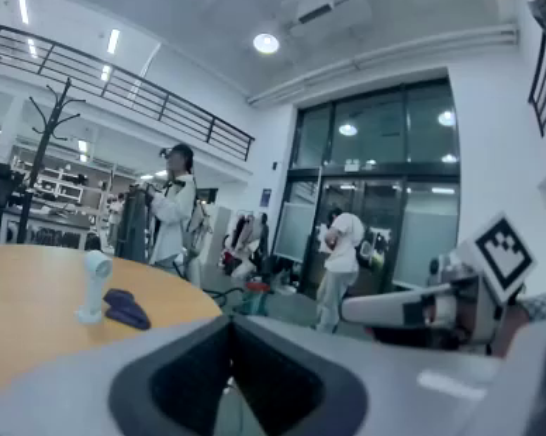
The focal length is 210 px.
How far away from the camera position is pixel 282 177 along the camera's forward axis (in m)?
4.499

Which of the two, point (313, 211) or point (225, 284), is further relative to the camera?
point (313, 211)

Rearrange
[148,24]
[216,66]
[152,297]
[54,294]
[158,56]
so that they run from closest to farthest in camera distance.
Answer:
[54,294] < [152,297] < [148,24] < [158,56] < [216,66]

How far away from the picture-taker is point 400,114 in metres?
3.325

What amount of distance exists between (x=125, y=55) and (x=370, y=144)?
5.702 m

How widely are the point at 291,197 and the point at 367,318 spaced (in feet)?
14.647

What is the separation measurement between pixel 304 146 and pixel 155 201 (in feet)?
12.734

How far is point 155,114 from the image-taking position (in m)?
3.261

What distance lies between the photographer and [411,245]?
3.002 metres

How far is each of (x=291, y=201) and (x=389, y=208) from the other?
6.377 feet

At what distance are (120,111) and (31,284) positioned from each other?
342.0cm

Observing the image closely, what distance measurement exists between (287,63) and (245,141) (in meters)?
2.034

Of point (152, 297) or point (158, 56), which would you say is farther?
point (158, 56)

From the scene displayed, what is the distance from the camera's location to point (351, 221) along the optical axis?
6.261ft

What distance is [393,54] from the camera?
2772mm

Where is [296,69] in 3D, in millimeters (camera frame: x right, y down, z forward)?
(638, -3200, 4108)

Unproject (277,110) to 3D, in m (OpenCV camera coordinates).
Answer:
(0.191, -2.502, 4.667)

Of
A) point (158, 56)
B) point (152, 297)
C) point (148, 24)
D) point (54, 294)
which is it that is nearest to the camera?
point (54, 294)

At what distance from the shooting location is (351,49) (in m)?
3.310

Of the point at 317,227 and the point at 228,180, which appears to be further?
the point at 228,180

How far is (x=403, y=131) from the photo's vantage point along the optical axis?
3.283 metres

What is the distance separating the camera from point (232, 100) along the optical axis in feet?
14.729

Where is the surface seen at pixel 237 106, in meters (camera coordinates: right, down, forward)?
(-0.759, -2.658, 4.588)
